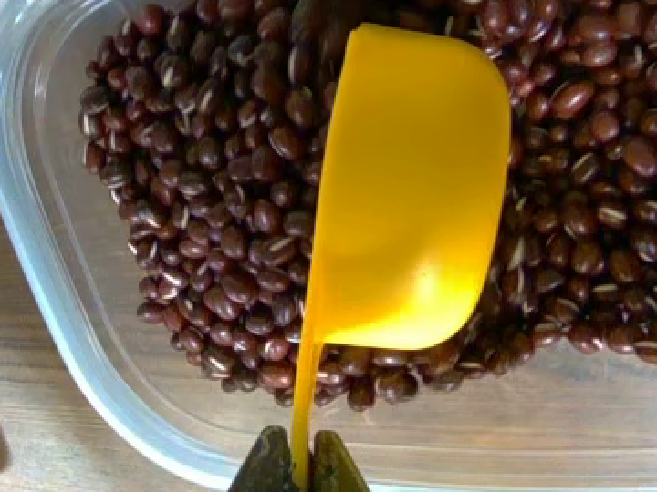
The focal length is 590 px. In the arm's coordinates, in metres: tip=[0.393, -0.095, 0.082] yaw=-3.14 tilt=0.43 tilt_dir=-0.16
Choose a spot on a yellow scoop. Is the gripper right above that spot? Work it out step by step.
Yellow scoop: pixel (418, 130)
Where the gripper would land: (376, 352)
Error right in the picture ~ 0.008 m
Error up in the picture ~ 0.050 m
Picture right, in the arm's axes = (cos(yaw), sin(yaw)) = (cos(-3.14), sin(-3.14)) = (-1.000, -0.002)
Picture up, in the arm's axes = (-sin(yaw), cos(yaw)) = (0.002, -1.000)
Move = error right * picture right + error up * picture up = 0.008 * (-1.000, -0.002) + 0.050 * (0.002, -1.000) = (-0.008, -0.050) m
Target = tip + move = (0.393, -0.095) + (-0.008, -0.050) = (0.385, -0.145) m
Distance to move = sqrt((-0.008)**2 + (-0.050)**2) = 0.051 m
Lined up (within 0.02 m)? 0.051 >= 0.02, so no
